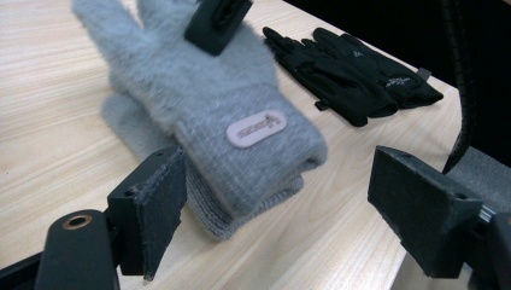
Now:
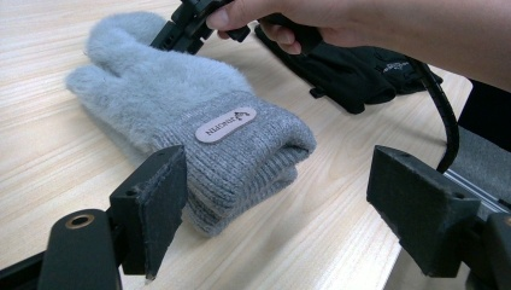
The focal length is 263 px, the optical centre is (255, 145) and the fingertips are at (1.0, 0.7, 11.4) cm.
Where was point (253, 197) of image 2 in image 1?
[262, 204]
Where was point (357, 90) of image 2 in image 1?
[360, 103]
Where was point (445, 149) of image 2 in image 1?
[446, 163]
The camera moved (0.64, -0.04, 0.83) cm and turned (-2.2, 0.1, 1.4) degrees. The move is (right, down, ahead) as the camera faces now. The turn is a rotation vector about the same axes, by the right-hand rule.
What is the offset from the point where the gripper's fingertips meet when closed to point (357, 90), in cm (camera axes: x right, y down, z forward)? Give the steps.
In image 1: (360, 103)
Lens distortion: small
Without the rotation = (360, 103) rotated by (2.2, -0.1, -1.4) degrees = (359, 90)
Disparity in x = 359 - 357 = 2 px, too small to triangulate
Depth by eye ≈ 29.6 cm
Right of the camera = (x - centre x) · depth / focal length = (357 - 255) · 29.6 / 263 = 11.5 cm
Down from the camera = (y - centre y) · depth / focal length = (90 - 145) · 29.6 / 263 = -6.2 cm
From the fingertips = (right, down, depth) - fingertips = (11.5, -6.2, 29.6) - (1.0, 0.7, 11.4) = (10.5, -6.9, 18.2) cm
Between the fingers? no
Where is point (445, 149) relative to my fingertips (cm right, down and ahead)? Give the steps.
In image 1: (446, 163)
Lens distortion: small
Without the rotation = (446, 163) rotated by (2.2, -0.1, -1.4) degrees = (445, 148)
Disparity in y = 148 - 149 = -1 px, too small to triangulate
Depth by eye ≈ 27.3 cm
Right of the camera ≈ 19.9 cm
Down from the camera ≈ 0.4 cm
From the fingertips = (right, down, depth) - fingertips = (19.9, 0.4, 27.3) - (1.0, 0.7, 11.4) = (18.9, -0.3, 15.9) cm
Between the fingers? no
